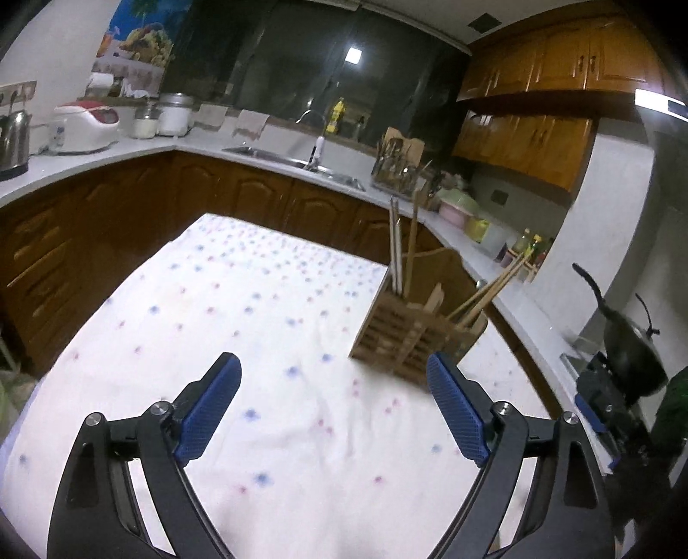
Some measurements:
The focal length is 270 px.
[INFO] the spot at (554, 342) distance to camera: 54.6 cm
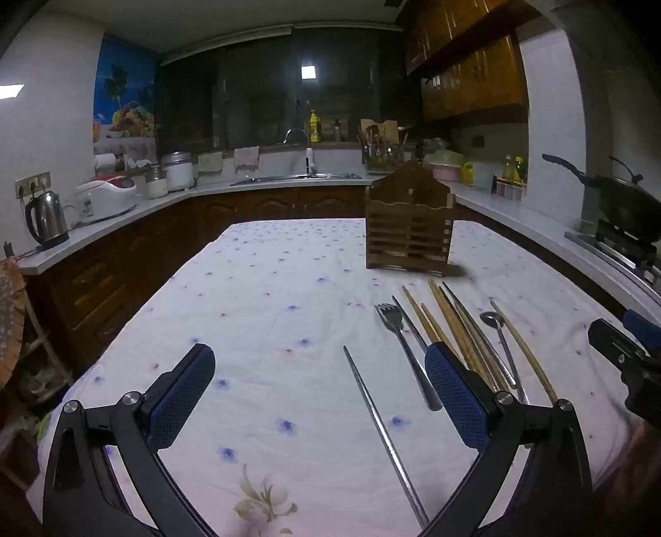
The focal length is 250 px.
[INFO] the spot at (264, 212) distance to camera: 144.1 cm
